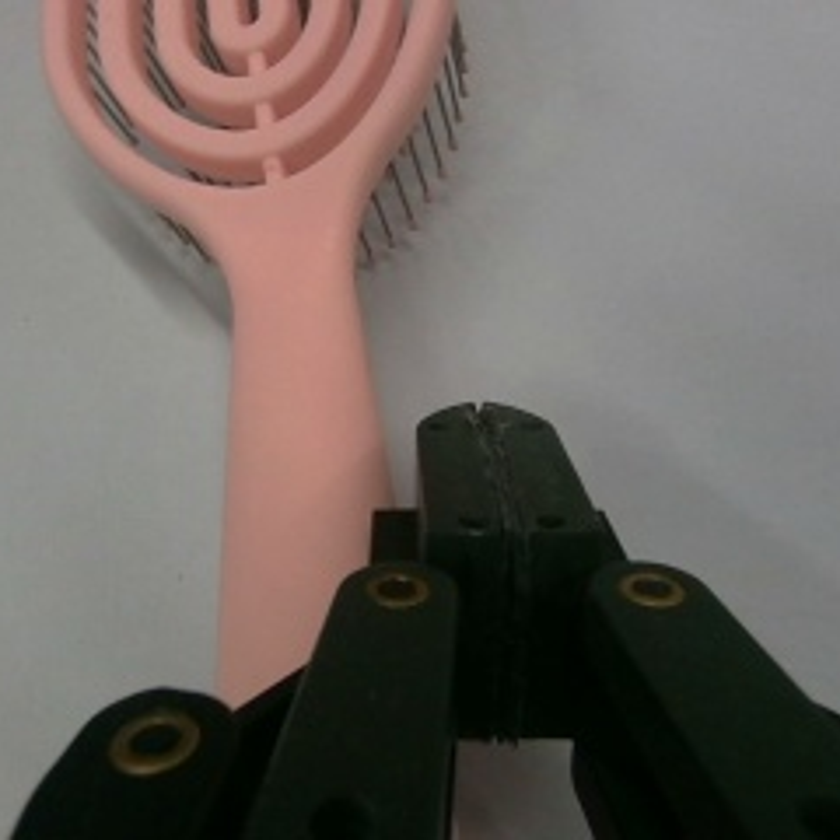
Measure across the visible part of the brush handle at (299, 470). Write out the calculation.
True span ≈ 1.8 cm
Edges: (229, 470), (386, 472)
Apparent span = √((386 - 229)² + (472 - 470)²) = 157 px
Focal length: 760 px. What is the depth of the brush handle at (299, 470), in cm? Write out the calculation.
Distance from the camera = focal length · true span / apparent span = 760 · 1.8 / 157 = 8.7 cm
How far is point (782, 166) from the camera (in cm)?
14.5
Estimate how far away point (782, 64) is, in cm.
15.5
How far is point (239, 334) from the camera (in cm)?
9.5
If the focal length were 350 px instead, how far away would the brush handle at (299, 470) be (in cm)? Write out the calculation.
Distance from the camera = focal length · true span / apparent span = 350 · 1.8 / 157 = 4.0 cm
